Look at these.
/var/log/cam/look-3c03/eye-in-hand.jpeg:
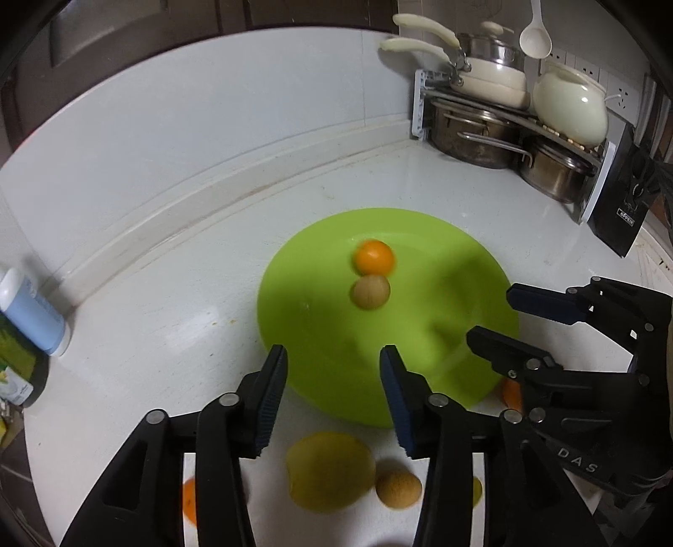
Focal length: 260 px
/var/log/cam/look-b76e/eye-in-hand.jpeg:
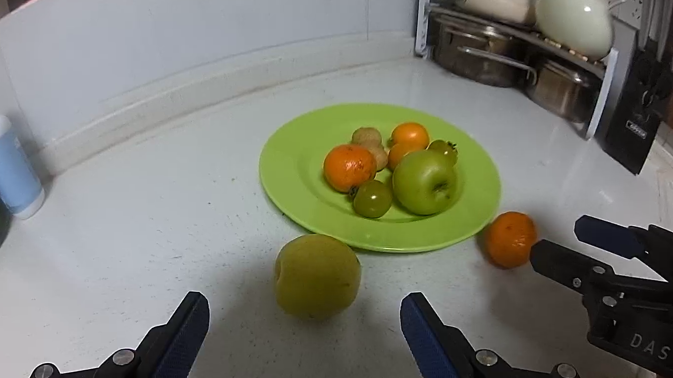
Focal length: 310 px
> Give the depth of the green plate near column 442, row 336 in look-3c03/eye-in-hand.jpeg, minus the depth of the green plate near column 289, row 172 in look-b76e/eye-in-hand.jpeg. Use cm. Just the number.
-7.3
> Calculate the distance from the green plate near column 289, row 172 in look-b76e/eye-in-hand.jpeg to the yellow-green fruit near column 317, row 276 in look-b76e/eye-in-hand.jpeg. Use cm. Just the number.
12.9
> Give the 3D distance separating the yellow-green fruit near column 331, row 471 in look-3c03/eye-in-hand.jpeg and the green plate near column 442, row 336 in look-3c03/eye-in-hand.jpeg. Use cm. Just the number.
13.1
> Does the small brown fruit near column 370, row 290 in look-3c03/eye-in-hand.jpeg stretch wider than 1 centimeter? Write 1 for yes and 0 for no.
1
